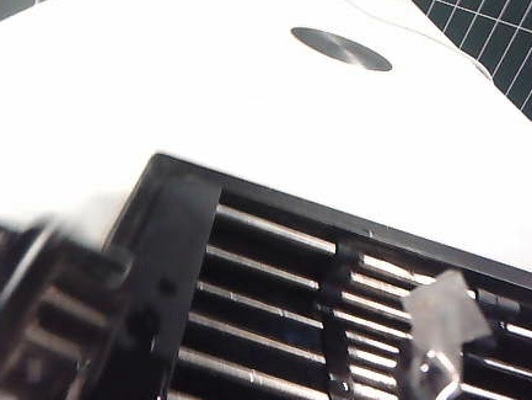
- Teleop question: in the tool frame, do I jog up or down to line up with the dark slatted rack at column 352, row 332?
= Down
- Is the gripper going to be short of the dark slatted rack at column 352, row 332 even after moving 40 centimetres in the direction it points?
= No
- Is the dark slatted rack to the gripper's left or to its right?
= right
